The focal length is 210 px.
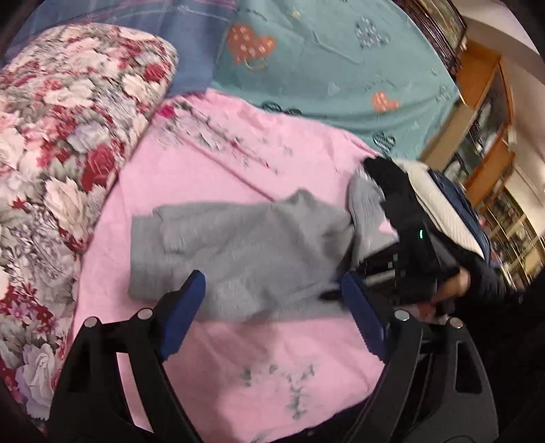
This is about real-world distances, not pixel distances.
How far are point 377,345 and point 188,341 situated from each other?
17.4 centimetres

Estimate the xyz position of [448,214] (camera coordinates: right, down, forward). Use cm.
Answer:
(74.2, -1.0, 65.2)

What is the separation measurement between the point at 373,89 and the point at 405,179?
0.37 meters

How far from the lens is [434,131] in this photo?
847 millimetres

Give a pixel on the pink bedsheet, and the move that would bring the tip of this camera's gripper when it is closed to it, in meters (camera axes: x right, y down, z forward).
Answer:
(272, 375), offset (0.001, 0.125, 0.039)

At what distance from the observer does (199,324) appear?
0.18 meters

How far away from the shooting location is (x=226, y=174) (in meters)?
0.37

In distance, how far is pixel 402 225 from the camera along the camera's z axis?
168 millimetres

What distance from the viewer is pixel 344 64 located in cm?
55.0

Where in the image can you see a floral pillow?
(61,153)

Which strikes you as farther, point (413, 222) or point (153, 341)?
point (413, 222)

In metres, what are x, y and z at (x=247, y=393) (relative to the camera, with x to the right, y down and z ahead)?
(-0.023, 0.166, 0.146)

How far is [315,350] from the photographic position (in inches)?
8.07

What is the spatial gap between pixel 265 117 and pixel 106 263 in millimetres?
523

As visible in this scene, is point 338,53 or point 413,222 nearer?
point 413,222

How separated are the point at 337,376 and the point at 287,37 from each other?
0.77 metres

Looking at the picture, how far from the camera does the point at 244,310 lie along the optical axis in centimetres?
20.6

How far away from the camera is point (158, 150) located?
333 mm

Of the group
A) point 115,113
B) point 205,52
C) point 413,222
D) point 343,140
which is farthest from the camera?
point 343,140
